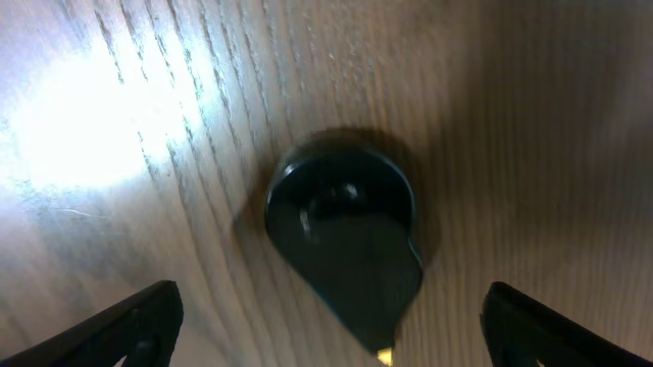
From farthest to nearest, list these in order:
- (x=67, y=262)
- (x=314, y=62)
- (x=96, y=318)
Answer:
(x=67, y=262), (x=314, y=62), (x=96, y=318)

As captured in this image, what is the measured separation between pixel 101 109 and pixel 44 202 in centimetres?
4.1

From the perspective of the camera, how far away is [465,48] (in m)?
0.099

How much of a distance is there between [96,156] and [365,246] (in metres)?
0.092

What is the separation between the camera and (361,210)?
0.098 meters

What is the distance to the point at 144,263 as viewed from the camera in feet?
0.403

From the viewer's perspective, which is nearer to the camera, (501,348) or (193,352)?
(501,348)

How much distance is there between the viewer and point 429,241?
0.406 feet

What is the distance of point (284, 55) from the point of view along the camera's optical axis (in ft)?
0.321

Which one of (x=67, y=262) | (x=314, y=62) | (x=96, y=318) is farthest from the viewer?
(x=67, y=262)

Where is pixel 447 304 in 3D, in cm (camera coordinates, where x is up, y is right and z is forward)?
(-4.9, 4.8, 13.6)

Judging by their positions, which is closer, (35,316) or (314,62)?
(314,62)

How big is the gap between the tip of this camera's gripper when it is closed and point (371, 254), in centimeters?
2.1

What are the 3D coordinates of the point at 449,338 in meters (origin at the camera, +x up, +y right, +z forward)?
(-0.067, 0.052, 0.143)

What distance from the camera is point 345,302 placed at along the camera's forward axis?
4.43 inches

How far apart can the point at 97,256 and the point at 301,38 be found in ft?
0.350

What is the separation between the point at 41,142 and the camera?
0.342ft

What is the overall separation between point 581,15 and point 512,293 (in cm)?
8.3

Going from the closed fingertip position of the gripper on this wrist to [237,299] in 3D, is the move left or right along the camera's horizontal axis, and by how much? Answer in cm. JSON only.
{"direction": "left", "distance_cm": 3.6}

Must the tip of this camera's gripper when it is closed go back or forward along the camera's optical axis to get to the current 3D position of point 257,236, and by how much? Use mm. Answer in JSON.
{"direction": "forward", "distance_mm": 25}

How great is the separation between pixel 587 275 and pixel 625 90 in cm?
7.4

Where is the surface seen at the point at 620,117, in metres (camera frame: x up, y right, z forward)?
(0.022, 0.097, 0.109)

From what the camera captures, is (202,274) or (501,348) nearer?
(501,348)

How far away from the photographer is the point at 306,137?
0.107m

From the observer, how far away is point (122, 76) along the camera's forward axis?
0.098 metres

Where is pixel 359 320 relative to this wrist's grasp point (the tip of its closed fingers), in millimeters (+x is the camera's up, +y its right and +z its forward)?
(-15, 12, 22)

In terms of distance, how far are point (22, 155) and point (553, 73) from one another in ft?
0.561
